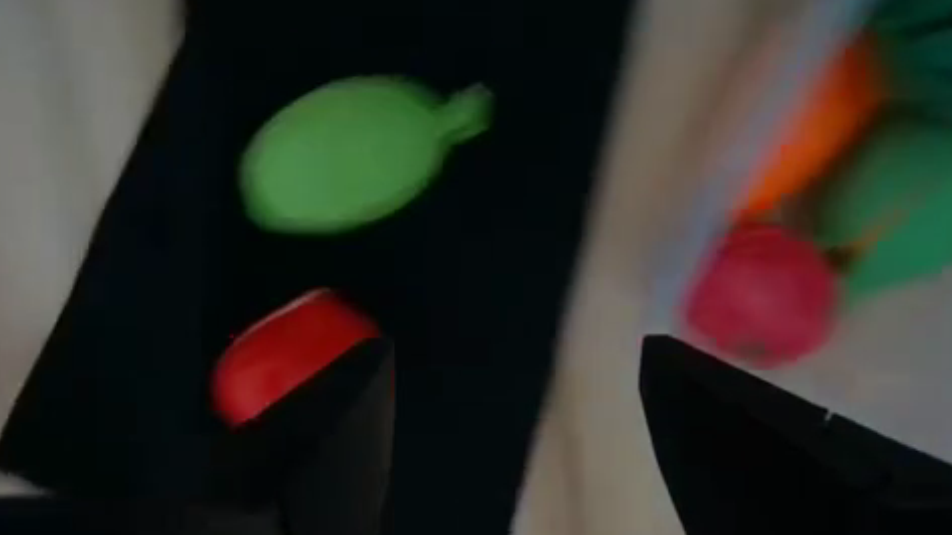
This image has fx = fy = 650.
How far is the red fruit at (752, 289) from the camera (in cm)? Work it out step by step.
Real span ≈ 4.1 cm
Edges: (709, 266), (830, 331)
Span in pixels = sqrt((830 - 709)^2 + (331 - 266)^2) = 137 px
Distance = focal length * real span / span in pixels = 650 * 4.1 / 137 = 19.5 cm
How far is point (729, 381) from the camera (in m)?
0.085
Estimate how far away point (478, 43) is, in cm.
22.6
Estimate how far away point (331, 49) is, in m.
0.227
